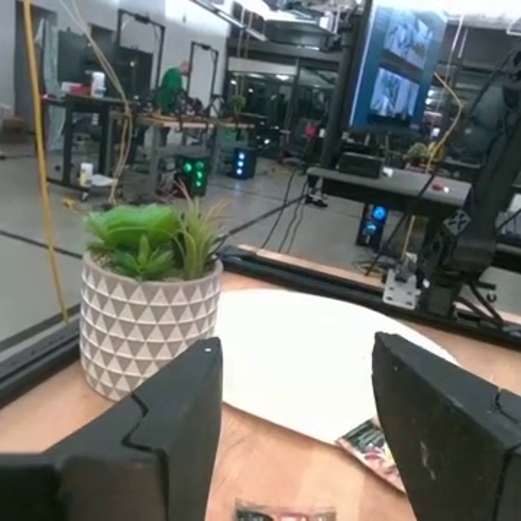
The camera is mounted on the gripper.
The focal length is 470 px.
Distance, please: fingertips to the potted plant at (149, 294). (in cm) Just the number.
=> 28.4
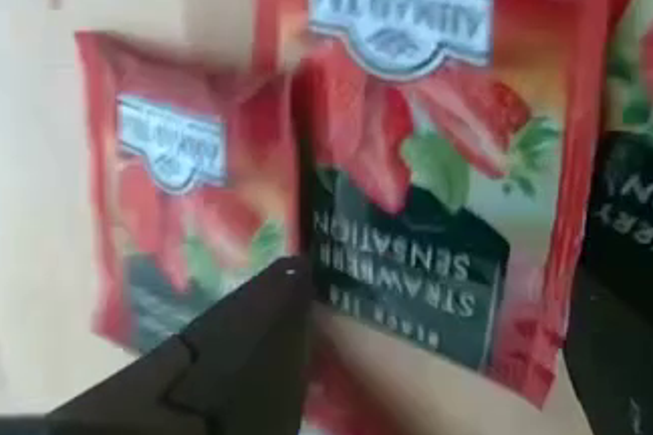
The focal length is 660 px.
Distance, please: fingertips to the red strawberry sachet at (438, 129). (in cm) Just the number.
=> 2.7
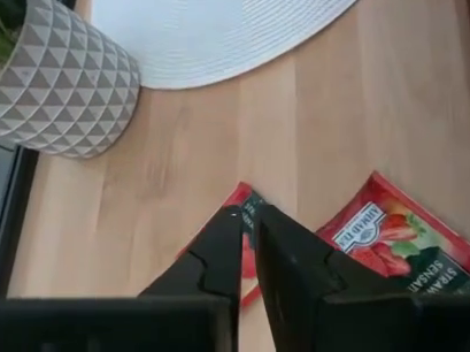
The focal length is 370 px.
Distance, please: fingertips to the red sachet at (390, 243). (in cm) Just the number.
=> 14.1
